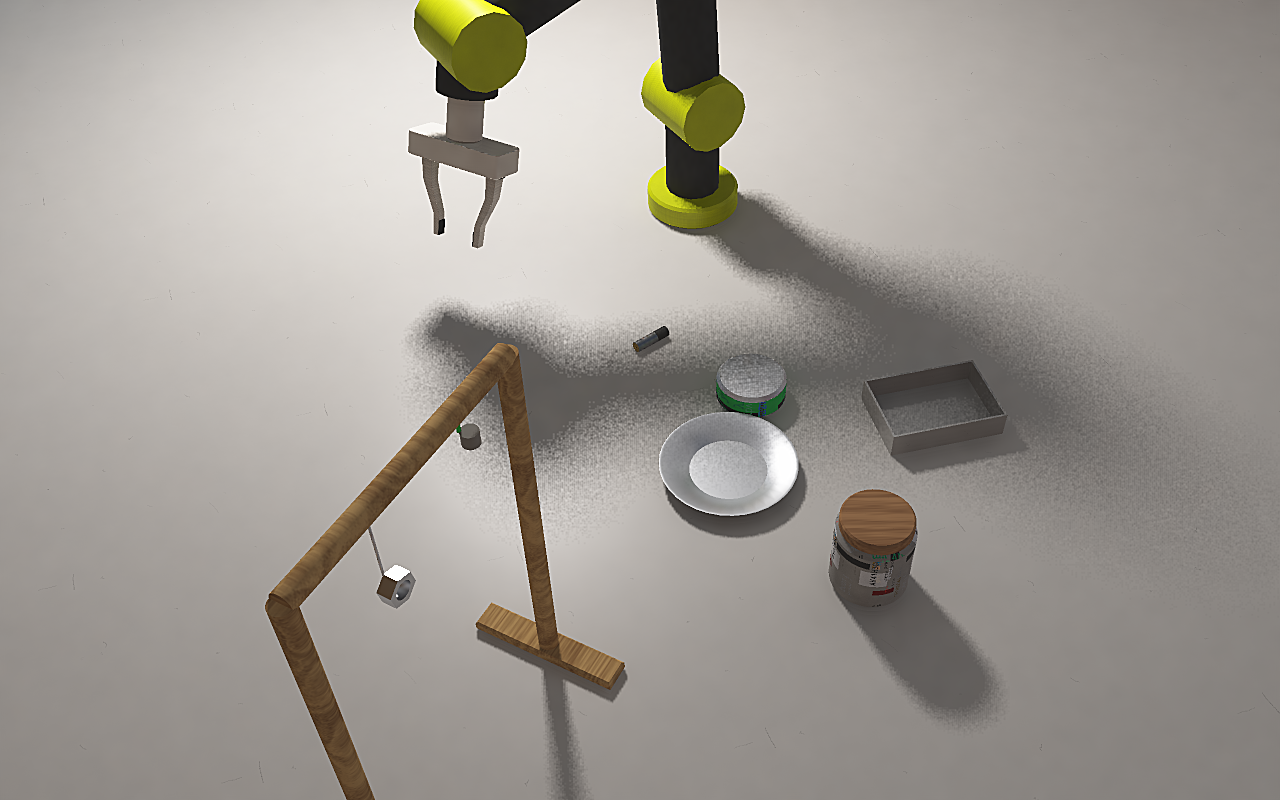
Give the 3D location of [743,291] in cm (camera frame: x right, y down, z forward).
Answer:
(14.0, -14.6, 162.8)

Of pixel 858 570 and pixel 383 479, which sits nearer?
pixel 383 479

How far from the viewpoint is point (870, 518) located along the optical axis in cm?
121.4

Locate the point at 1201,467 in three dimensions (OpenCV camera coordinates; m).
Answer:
(0.643, 0.077, 1.383)

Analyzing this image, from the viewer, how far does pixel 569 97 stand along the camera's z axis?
199.3cm

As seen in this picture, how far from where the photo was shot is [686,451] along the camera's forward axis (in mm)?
1413

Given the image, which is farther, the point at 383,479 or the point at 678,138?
the point at 678,138

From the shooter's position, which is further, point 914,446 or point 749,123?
point 749,123

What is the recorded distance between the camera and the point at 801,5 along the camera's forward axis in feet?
7.192

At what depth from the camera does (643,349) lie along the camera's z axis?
154.9 cm

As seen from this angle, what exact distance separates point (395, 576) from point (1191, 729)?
77.6 cm

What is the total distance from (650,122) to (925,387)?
70.4 centimetres

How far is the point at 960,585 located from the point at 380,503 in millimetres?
693

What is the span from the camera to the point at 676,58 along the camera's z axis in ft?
5.141

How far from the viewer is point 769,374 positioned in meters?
1.463

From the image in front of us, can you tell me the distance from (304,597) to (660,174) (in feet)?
3.647

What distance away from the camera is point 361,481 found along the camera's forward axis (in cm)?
140.7
